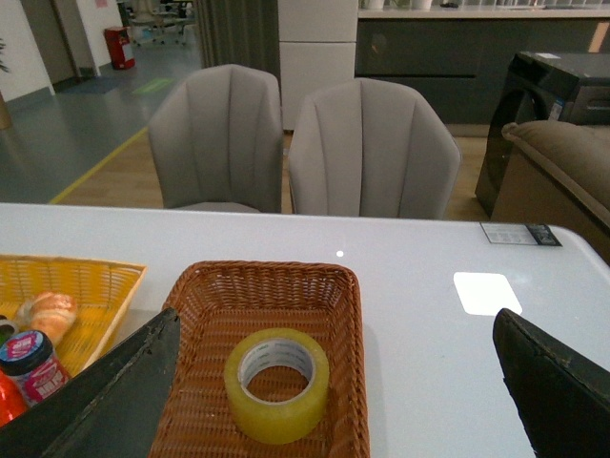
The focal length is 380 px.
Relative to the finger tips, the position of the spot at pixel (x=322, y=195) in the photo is higher.
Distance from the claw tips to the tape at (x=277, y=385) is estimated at 0.391 metres.
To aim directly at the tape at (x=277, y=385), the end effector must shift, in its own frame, down.
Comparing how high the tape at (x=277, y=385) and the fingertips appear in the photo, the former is lower.
